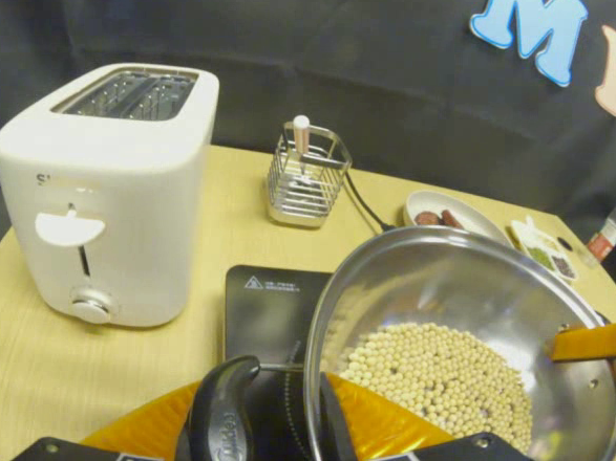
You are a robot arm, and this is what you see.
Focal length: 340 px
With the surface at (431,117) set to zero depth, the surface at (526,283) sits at -0.351 m.
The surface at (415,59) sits 0.512 m from the camera.
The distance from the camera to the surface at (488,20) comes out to 0.470 m.
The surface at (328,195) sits 0.405 m from the camera.
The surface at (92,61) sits 0.382 m from the camera.
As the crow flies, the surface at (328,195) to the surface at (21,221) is 0.328 m.
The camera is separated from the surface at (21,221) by 0.143 m.
